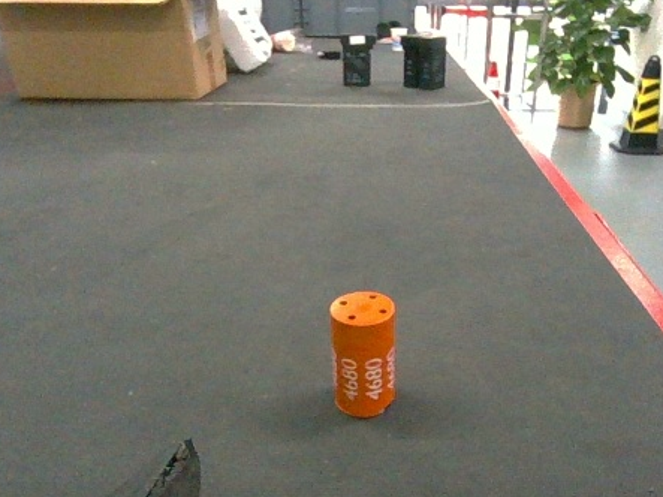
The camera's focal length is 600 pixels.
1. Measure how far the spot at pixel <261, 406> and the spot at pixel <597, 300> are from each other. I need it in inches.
Approximately 13.6 inches
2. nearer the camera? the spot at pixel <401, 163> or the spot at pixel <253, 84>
The spot at pixel <401, 163>
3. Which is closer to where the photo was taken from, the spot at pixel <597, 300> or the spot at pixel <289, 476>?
The spot at pixel <289, 476>
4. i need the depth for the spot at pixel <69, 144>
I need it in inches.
Approximately 46.3 inches
